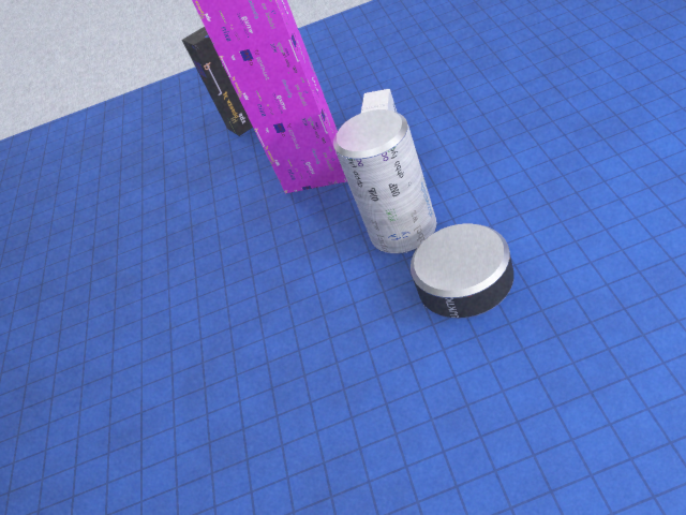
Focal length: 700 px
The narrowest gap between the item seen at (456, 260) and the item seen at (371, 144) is 2cm.
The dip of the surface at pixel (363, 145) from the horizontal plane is 1 degree.
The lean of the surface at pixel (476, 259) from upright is 90 degrees.
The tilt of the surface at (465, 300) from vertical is 2 degrees.
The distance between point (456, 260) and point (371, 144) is 12cm.
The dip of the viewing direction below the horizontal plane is 41 degrees.
